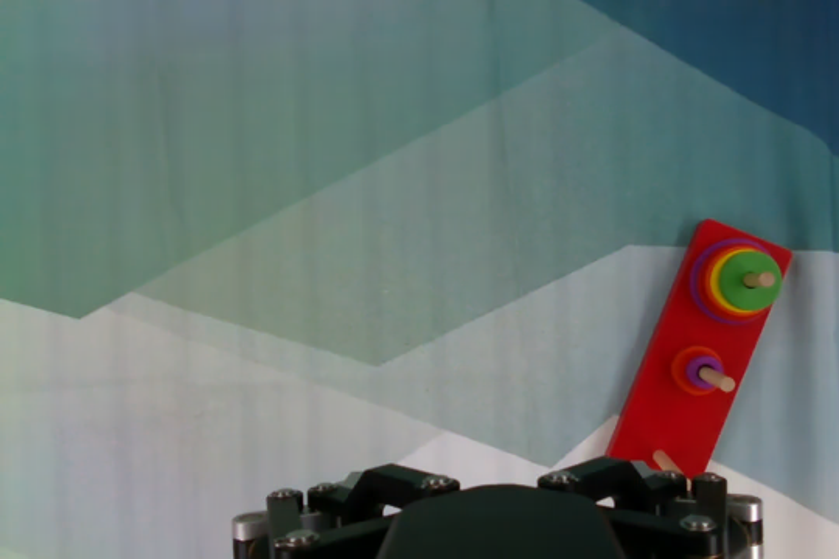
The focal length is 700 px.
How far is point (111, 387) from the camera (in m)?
0.443
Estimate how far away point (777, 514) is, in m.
0.450
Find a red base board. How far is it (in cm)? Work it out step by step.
Position in the image: (671, 421)
Opposite edges: (653, 334), (745, 371)
Size in the image = sqrt((745 - 653)^2 + (371 - 334)^2) = 99 px
Real size ≈ 6.1 cm
Distance = focal length * real size / size in the image = 700 * 6.1 / 99 = 43.1 cm
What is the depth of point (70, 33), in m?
0.437
